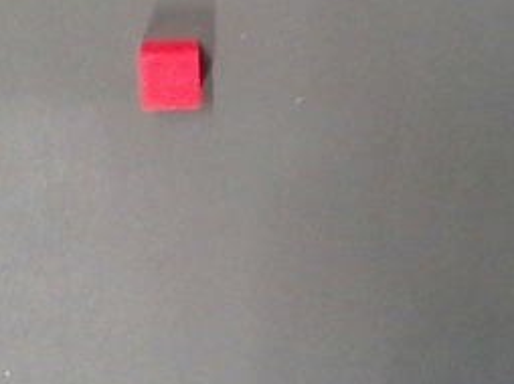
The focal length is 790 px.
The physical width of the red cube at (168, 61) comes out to 4 cm.
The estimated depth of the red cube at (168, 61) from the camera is 47 cm.
